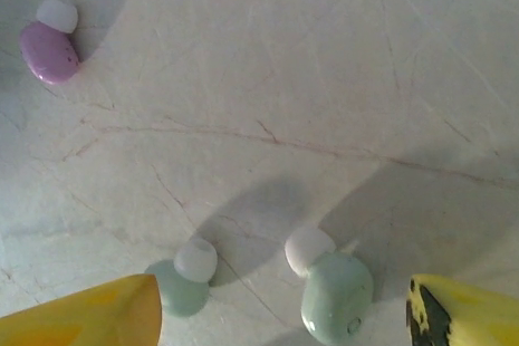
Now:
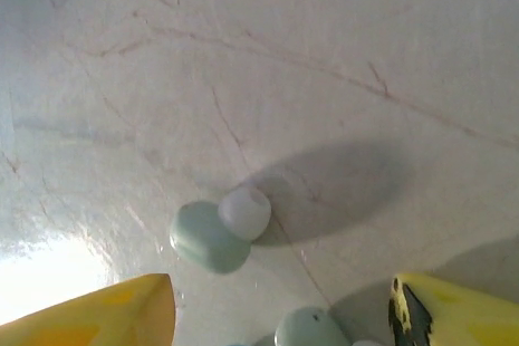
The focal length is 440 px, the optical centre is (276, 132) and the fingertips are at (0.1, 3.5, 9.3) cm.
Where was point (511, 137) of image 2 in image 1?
[365, 152]
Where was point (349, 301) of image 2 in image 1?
[293, 312]
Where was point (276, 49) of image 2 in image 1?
[191, 125]
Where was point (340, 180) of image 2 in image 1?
[262, 215]
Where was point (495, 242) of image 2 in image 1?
[378, 234]
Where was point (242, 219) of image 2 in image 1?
[193, 265]
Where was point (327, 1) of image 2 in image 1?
[217, 81]
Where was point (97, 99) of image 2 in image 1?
[67, 197]
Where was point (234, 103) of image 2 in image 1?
[171, 174]
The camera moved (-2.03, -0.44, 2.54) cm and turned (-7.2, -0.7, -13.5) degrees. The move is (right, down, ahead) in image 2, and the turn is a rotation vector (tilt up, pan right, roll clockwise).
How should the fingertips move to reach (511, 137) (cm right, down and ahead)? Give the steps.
In image 1: (365, 152)
Lens distortion: small
Corrected for the turn = (365, 152) rotated by (7.2, 0.7, 13.5) degrees = (370, 118)
Shift in x = 370 - 511 = -141 px
Pixels from centre = 370 - 276 = 94 px
Depth = (focal length * move right - pixels from centre * move ahead) / shift = (440 * (-2.03) - 94 * 2.54) / (-141) = (-893.2 - 238.76) / (-141) = -1131.96 / (-141) = 8.0 cm
Right of the camera = (x - centre x) * depth / focal length = (511 - 276) * 8.0 / 440 = 4.3 cm
Down from the camera = (y - centre y) * depth / focal length = (137 - 132) * 8.0 / 440 = 0.1 cm
From the fingertips = (right, down, depth) - fingertips = (4.3, 0.1, 8.0) - (0.1, 3.5, 9.3) = (4.2, -3.4, -1.3) cm
Between the fingers? no
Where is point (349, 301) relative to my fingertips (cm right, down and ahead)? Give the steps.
In image 1: (293, 312)
Lens distortion: small
Corrected for the turn = (293, 312) rotated by (7.2, 0.7, 13.5) degrees = (263, 250)
Shift in x = 263 - 349 = -86 px
Pixels from centre = 263 - 276 = -13 px
Depth = (focal length * move right - pixels from centre * move ahead) / shift = (440 * (-2.03) - (-13) * 2.54) / (-86) = (-893.2 - (-33.02)) / (-86) = -860.18 / (-86) = 10.0 cm
Right of the camera = (x - centre x) * depth / focal length = (349 - 276) * 10.0 / 440 = 1.7 cm
Down from the camera = (y - centre y) * depth / focal length = (301 - 132) * 10.0 / 440 = 3.8 cm
From the fingertips = (right, down, depth) - fingertips = (1.7, 3.8, 10.0) - (0.1, 3.5, 9.3) = (1.6, 0.3, 0.7) cm
Between the fingers? yes
